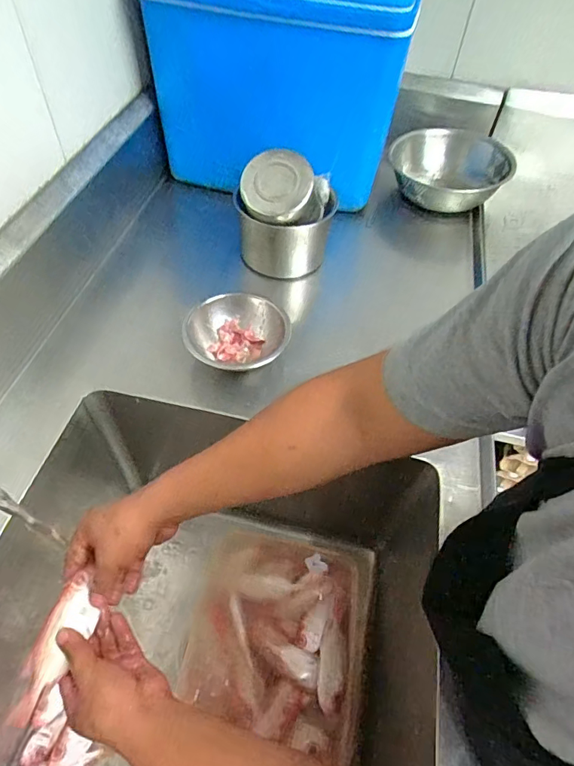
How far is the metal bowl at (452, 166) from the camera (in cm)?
98.9
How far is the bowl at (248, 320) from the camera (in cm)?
70.2
